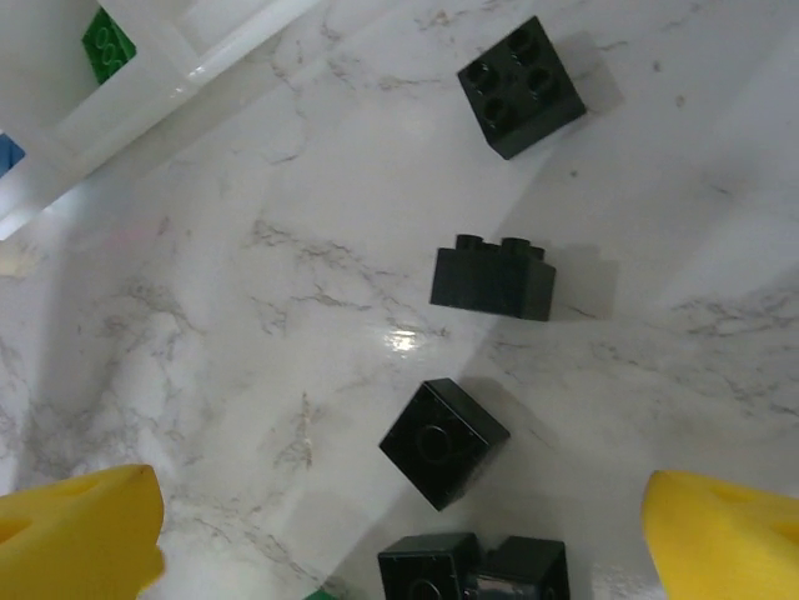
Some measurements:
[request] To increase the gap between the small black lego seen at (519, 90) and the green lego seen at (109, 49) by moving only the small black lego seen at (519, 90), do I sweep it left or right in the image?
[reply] right
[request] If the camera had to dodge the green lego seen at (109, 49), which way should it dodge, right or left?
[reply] right
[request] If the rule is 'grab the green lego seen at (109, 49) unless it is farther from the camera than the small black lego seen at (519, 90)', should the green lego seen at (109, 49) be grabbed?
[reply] no
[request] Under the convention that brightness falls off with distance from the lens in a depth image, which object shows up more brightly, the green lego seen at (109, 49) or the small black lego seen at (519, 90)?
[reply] the small black lego
